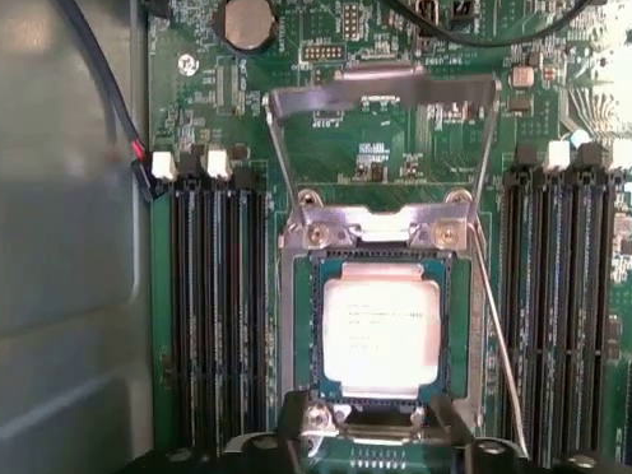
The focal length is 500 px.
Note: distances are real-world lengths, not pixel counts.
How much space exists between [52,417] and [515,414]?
6.20 inches

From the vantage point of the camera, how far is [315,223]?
18.9cm

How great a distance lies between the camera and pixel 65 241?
155 mm

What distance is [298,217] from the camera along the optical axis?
0.19 m

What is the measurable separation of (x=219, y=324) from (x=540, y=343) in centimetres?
12.2

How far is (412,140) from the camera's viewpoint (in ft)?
0.62

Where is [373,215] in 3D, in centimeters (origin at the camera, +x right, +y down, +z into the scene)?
(2.1, -0.8, 18.5)

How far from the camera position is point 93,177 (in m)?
0.17

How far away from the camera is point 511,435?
0.18 meters

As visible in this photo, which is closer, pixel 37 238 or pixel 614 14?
pixel 37 238

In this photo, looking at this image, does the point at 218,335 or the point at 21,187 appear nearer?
the point at 21,187

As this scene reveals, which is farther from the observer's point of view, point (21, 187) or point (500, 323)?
point (500, 323)

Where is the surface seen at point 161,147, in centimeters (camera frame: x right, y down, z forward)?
(-6.1, -3.5, 20.3)

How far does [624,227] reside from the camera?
17.7cm

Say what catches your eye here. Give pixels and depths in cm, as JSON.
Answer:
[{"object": "socket", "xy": [317, 328], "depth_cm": 18.9}, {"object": "cpu", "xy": [382, 333], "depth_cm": 18.3}]

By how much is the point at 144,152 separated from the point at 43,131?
48 mm

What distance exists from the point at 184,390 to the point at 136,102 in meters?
0.12

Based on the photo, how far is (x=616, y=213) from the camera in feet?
0.59
